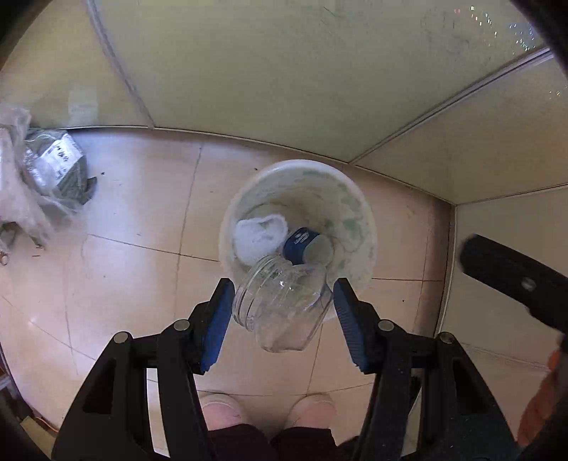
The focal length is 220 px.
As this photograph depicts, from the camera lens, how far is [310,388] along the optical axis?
1.244 ft

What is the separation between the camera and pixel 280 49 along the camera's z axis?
0.145 m

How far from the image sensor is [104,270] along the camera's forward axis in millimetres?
298

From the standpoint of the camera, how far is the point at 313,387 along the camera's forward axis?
0.382 meters

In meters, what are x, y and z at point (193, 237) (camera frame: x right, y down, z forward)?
(-0.154, 0.014, 0.348)

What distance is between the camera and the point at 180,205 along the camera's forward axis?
342 mm

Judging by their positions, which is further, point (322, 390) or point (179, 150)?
point (322, 390)

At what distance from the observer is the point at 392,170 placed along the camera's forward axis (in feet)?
1.183

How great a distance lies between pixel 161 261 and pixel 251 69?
0.320 metres

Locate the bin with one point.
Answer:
[355,198]

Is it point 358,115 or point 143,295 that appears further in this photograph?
point 143,295

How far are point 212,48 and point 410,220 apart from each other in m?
0.464

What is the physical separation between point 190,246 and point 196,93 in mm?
241

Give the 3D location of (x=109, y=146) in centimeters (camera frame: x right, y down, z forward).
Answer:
(-33.8, -16.0, 29.9)

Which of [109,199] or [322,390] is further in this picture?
[322,390]

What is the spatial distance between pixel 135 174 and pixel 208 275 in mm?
226

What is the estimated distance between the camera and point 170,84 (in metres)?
0.192

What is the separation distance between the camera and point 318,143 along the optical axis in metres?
0.321
